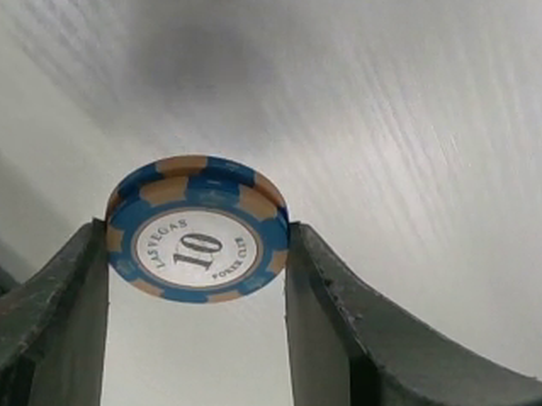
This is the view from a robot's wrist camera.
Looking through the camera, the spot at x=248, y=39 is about 136 mm away.
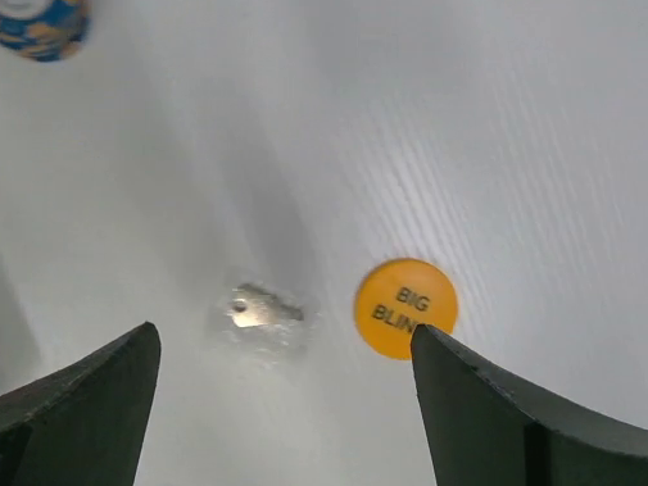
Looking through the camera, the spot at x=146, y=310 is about 232 mm away.
